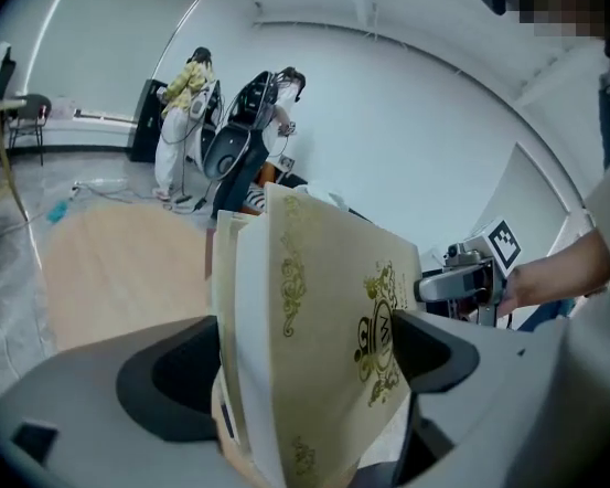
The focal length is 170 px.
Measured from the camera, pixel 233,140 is 41.6 inches away.
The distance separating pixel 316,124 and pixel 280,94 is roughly 33.8 inches.
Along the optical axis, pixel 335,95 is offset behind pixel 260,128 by 17.2 inches.
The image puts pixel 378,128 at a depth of 55.9 inches.
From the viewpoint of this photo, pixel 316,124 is 64.7 inches away.
